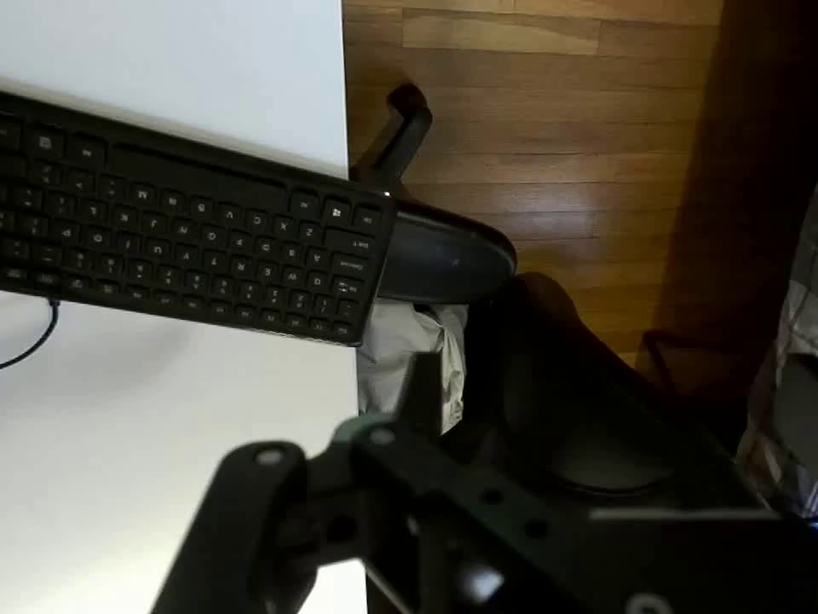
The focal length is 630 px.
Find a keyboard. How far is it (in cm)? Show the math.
Location: (106, 214)
Endpoints: (126, 309), (169, 136)
Size in the image = sqrt((169 - 126)^2 + (309 - 136)^2) = 178 px
True size ≈ 13.4 cm
Distance from the camera = focal length * true size / size in the image = 630 * 13.4 / 178 = 47.4 cm
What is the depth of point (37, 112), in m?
0.401
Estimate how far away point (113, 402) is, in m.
0.522
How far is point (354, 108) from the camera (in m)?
1.179
